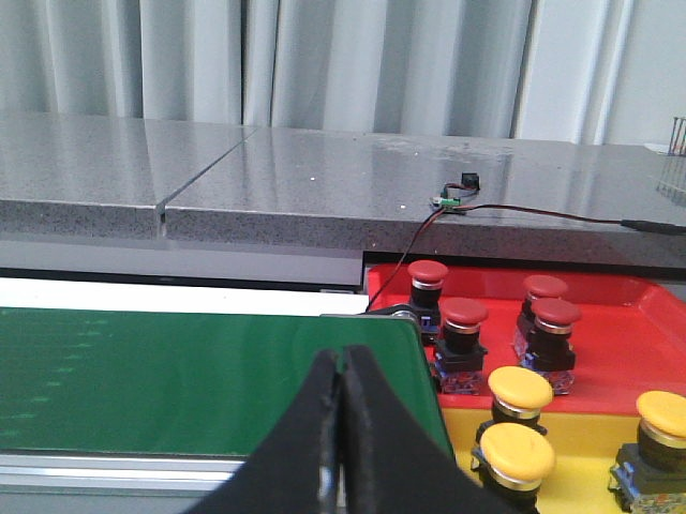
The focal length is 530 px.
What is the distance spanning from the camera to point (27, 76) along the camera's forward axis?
47.09 inches

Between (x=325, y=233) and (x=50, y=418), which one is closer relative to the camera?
(x=50, y=418)

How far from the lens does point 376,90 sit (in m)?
1.16

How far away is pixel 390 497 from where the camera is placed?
63 millimetres

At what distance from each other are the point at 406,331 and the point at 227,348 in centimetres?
13.2

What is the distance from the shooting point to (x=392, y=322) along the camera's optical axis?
0.41m

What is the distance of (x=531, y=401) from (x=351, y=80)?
0.99 meters

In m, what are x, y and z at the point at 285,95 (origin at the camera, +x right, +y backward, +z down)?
(-0.118, -1.157, -0.326)

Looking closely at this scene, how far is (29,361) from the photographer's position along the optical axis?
342 millimetres

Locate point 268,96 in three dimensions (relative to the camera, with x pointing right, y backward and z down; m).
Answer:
(-0.156, -1.160, -0.324)

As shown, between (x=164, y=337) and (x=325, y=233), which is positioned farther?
(x=325, y=233)

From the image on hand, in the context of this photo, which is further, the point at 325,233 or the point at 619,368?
the point at 325,233

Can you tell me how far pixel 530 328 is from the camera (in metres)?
0.47

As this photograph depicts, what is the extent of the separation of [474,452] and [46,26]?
4.041 ft

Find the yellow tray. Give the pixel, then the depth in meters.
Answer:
(585, 444), 0.377 meters

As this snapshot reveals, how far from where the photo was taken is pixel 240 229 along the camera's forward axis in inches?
22.64

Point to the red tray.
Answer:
[621, 338]

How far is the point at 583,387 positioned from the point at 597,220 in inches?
7.90

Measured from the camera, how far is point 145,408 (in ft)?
1.00
